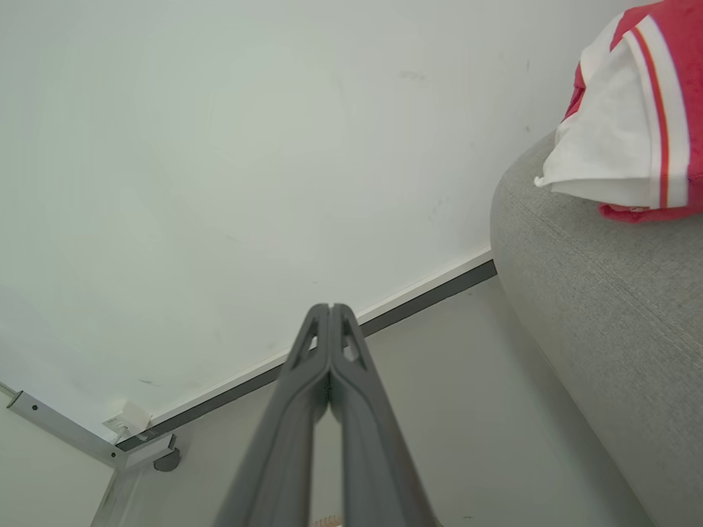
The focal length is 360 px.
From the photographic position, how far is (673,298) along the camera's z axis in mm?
215

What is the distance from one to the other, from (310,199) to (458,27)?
34.5 centimetres

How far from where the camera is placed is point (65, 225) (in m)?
0.662

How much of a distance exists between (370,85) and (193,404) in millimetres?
860

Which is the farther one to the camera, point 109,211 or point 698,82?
point 109,211

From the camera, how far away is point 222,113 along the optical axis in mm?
587

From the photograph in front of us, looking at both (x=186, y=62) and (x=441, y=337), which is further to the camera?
(x=441, y=337)

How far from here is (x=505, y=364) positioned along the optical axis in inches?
23.89

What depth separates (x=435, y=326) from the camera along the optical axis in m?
0.755

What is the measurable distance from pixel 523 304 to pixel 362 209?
35.6cm

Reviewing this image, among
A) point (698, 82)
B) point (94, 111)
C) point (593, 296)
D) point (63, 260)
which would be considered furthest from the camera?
point (63, 260)

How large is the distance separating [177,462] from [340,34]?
3.226 ft

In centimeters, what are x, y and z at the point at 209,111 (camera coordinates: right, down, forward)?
(-22.8, -24.3, 58.3)

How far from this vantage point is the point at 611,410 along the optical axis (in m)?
0.265

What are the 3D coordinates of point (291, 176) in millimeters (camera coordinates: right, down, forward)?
(-107, -153, 645)

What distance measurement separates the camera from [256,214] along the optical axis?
67.4 centimetres

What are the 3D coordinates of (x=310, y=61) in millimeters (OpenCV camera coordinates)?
(-63, -302, 559)

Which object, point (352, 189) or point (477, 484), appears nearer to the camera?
point (477, 484)

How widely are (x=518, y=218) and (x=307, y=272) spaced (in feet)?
1.501

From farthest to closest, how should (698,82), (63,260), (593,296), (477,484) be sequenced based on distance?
(63,260), (477,484), (593,296), (698,82)

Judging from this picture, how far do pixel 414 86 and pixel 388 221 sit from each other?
9.01 inches

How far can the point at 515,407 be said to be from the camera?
21.39 inches

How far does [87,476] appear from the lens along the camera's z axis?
764 millimetres
